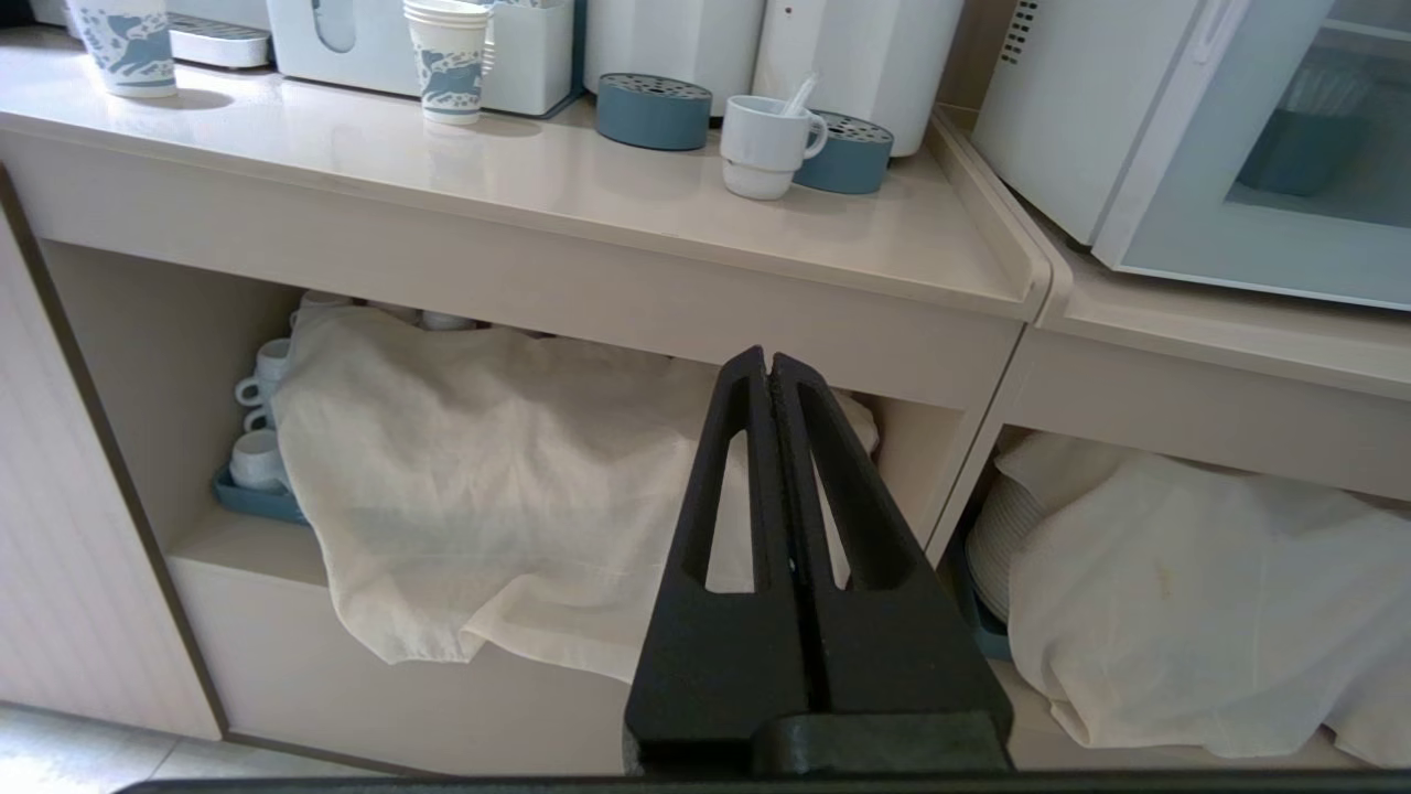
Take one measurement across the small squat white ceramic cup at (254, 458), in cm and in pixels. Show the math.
Real size ≈ 7.5 cm
Opposite edges: (247, 432), (263, 491)
Apparent size = √((263 - 247)² + (491 - 432)²) = 61 px
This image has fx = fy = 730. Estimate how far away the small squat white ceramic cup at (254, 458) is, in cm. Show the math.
Depth = focal length · real size / apparent size = 730 · 7.5 / 61 = 89.8 cm
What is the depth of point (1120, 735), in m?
0.80
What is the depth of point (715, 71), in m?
0.80
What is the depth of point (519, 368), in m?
0.85
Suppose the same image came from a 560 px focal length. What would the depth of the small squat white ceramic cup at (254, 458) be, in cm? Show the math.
Depth = focal length · real size / apparent size = 560 · 7.5 / 61 = 68.9 cm
